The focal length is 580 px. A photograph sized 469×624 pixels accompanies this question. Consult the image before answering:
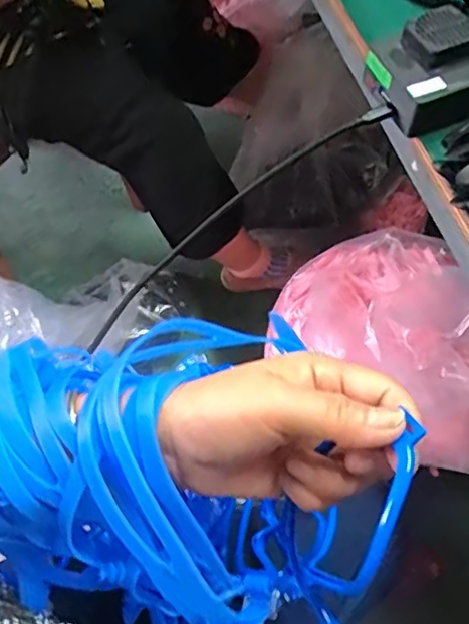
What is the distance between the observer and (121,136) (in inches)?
34.36

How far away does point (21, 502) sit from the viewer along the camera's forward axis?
280mm

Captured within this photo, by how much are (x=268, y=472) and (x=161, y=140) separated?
73.9 cm

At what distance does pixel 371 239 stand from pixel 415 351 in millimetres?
250

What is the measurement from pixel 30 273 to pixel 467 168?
110.5 cm

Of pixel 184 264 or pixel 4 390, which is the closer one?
pixel 4 390

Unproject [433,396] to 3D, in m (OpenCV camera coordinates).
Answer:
(0.255, 0.109, 0.746)

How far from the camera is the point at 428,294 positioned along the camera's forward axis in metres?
0.829

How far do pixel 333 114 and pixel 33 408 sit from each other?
101.9cm

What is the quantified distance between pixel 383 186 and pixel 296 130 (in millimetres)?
210

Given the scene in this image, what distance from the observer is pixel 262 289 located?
4.067 ft

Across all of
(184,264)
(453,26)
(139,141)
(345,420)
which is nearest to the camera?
(345,420)

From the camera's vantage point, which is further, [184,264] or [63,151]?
[63,151]

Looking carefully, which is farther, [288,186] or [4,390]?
[288,186]

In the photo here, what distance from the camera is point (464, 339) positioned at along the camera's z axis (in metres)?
0.832

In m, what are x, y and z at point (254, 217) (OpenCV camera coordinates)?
(0.042, -0.196, 1.213)

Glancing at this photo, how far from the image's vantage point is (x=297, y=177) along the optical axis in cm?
118.9

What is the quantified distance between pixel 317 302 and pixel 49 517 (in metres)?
0.697

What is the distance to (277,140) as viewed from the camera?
3.962 ft

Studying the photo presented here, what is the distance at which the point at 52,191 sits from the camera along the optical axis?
4.391ft

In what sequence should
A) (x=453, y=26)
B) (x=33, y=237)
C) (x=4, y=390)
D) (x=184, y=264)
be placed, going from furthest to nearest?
(x=33, y=237) → (x=184, y=264) → (x=453, y=26) → (x=4, y=390)

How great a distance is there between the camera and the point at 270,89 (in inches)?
45.93

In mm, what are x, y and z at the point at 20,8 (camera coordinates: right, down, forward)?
(-280, -397, 771)
